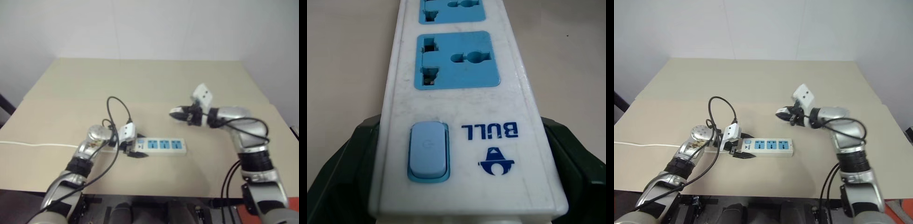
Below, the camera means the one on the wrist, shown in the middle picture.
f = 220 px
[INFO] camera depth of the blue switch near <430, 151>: 6.6 centimeters
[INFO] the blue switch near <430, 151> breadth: 1.2 centimeters
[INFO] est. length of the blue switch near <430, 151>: 1.9 centimeters
